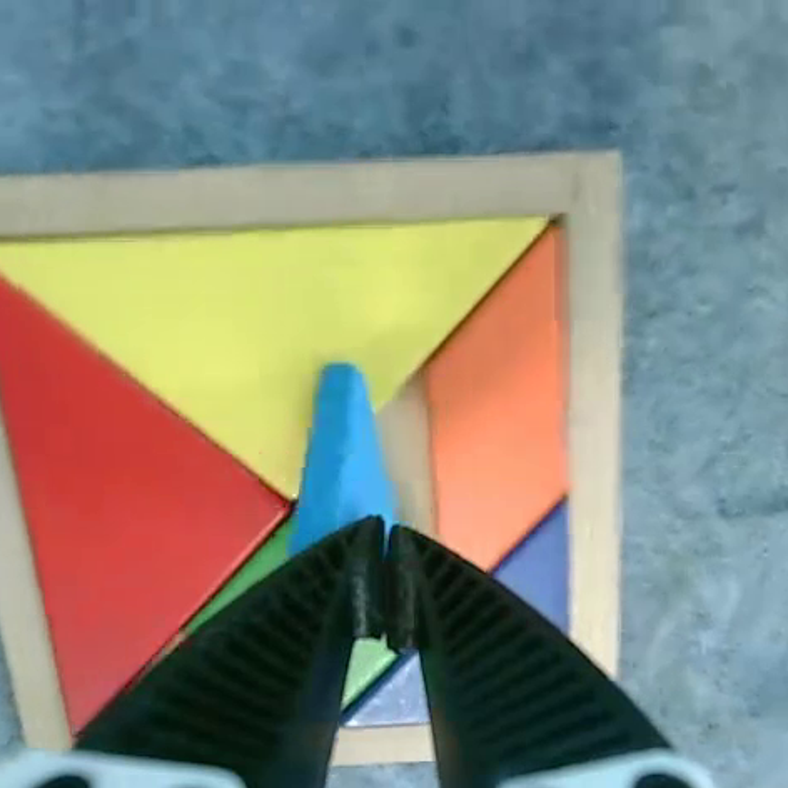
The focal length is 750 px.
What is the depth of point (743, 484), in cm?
15.2
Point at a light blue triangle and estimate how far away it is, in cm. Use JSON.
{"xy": [346, 484], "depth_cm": 12.4}
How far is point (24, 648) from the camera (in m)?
0.147
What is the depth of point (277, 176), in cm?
12.6
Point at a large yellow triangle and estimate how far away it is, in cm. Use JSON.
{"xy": [227, 321], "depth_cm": 13.1}
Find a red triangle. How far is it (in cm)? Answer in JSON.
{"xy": [146, 516], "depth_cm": 13.9}
